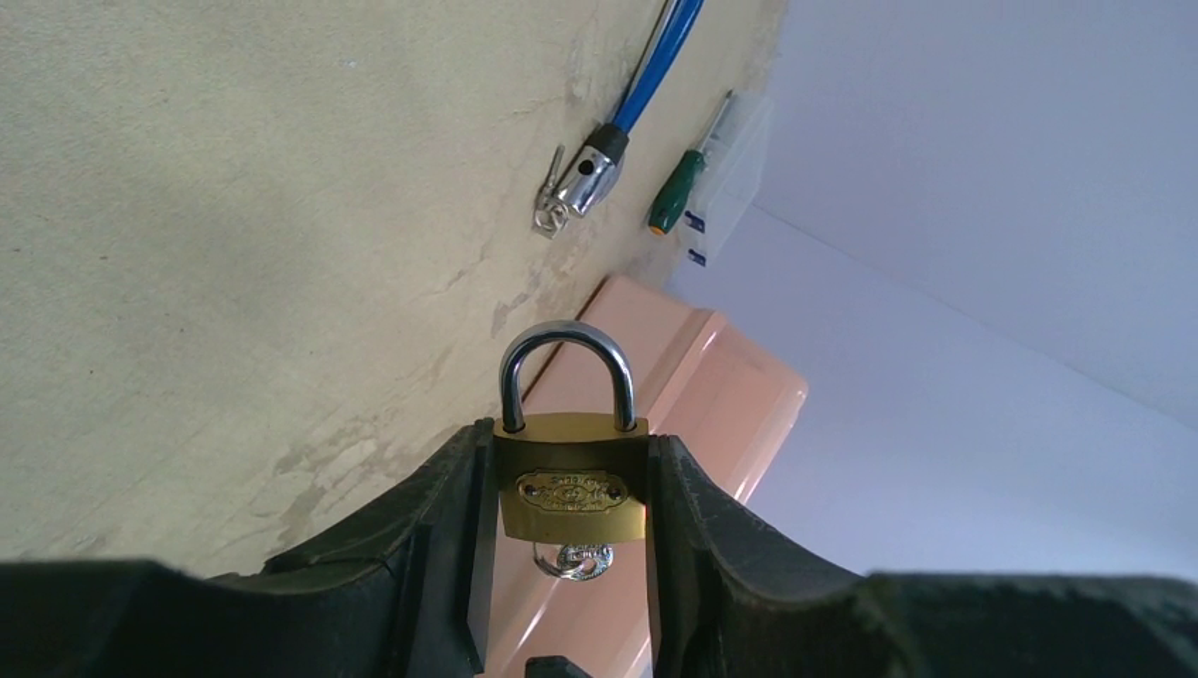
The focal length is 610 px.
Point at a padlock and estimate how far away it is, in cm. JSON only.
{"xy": [571, 455], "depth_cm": 13.4}
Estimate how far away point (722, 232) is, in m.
0.740
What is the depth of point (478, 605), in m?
0.108
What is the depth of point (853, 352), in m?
0.831
